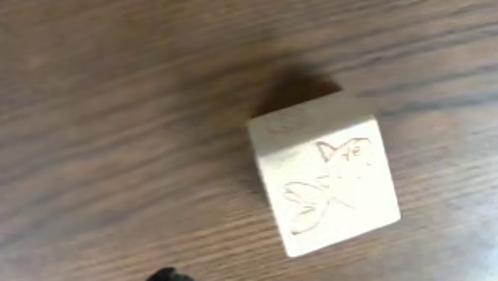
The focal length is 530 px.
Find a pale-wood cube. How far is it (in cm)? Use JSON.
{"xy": [317, 140], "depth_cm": 12.6}
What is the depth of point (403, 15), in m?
0.153
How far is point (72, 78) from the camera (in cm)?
13.9
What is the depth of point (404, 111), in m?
0.160
